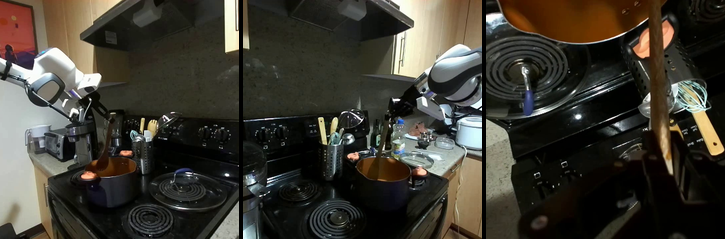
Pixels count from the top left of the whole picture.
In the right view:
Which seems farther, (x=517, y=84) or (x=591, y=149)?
(x=591, y=149)

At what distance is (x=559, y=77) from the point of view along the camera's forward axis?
567mm

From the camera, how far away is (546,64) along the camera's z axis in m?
0.52

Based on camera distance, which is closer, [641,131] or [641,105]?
[641,105]

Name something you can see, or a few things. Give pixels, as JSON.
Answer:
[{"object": "handle", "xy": [658, 73]}]

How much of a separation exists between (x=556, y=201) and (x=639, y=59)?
0.30m

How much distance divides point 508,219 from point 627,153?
0.42 metres

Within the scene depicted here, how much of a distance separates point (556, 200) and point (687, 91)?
1.297 feet

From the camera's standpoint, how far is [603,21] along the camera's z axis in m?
0.35

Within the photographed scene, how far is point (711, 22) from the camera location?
0.56 m

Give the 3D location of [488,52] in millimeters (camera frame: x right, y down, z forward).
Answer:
(-209, -121, 448)

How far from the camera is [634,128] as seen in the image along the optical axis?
1.944 feet

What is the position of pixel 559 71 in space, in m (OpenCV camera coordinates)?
(-0.101, -0.107, 0.548)

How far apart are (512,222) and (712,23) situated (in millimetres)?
751

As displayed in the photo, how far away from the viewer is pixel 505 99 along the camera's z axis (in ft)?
1.86

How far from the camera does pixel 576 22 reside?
342mm

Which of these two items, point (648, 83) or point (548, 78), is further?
point (548, 78)

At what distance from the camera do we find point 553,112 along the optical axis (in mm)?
670
